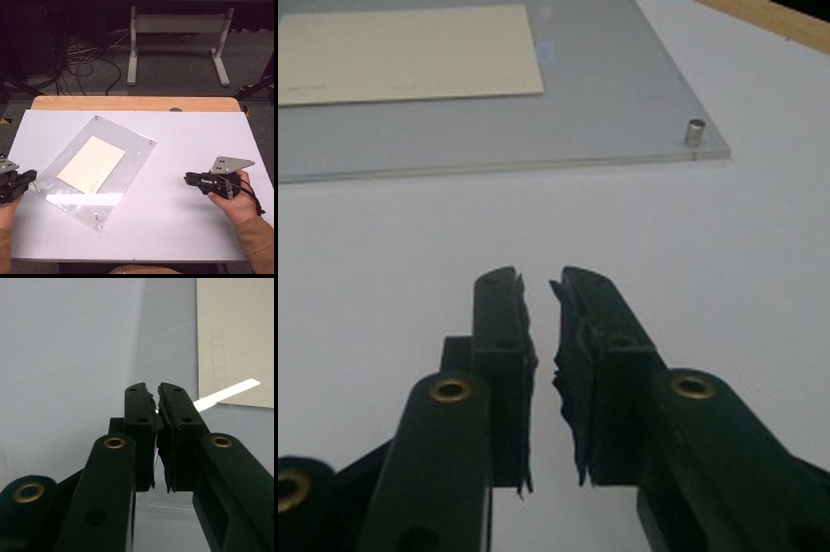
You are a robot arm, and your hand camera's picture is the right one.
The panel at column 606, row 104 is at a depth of 29.4 centimetres.
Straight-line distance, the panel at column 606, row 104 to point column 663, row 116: 3.3 centimetres.
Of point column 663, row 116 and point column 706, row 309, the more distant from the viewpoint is point column 663, row 116.
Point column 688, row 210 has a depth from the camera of 23.9 centimetres.
